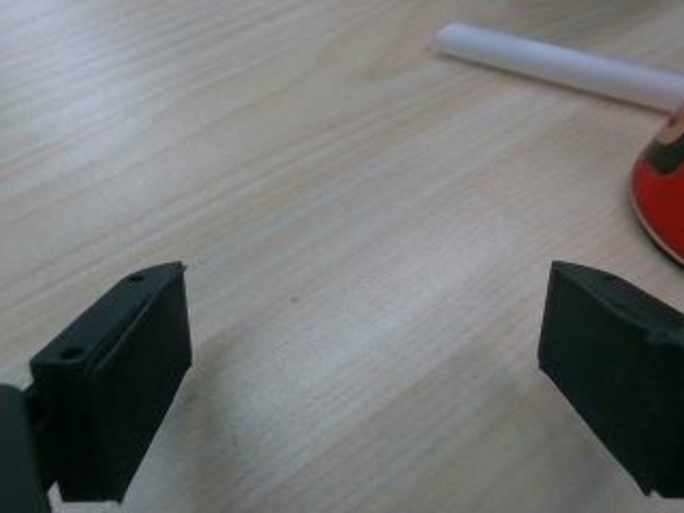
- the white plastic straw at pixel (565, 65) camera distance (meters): 0.161
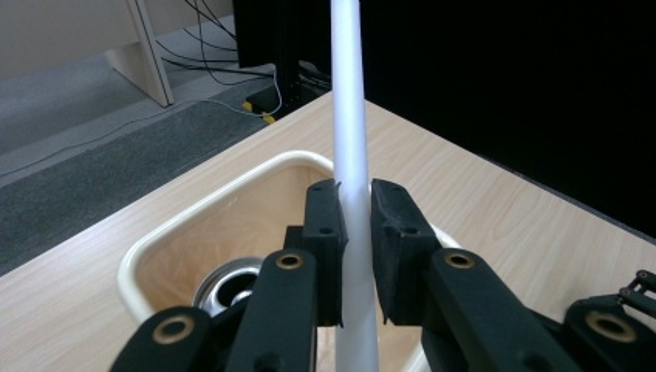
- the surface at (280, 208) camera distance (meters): 0.273
